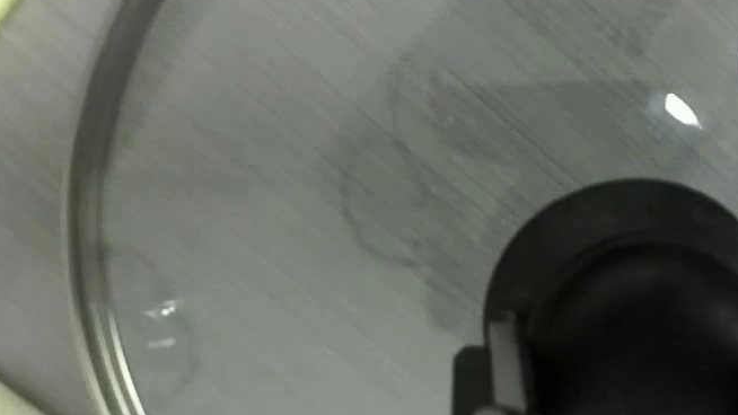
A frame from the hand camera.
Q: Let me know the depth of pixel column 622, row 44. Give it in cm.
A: 26.2
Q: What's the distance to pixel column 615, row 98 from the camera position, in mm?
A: 266
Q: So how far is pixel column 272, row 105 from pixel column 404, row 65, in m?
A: 0.047
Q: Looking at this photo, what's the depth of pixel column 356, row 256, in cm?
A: 29.4
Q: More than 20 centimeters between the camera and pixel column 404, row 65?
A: Yes
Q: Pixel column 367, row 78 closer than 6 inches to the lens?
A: No
